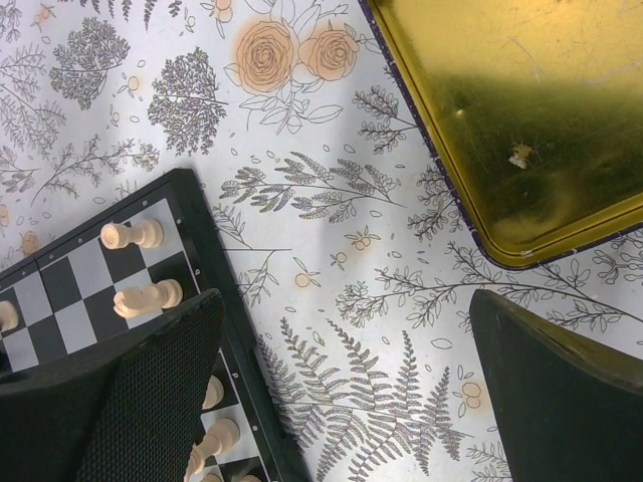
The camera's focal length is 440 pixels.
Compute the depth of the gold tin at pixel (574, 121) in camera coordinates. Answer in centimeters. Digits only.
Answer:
18
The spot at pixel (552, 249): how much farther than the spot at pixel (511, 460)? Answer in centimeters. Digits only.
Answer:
8
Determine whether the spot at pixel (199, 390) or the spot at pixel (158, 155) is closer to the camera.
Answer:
spot at pixel (199, 390)
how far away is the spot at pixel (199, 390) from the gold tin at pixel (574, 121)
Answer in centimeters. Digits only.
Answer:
18
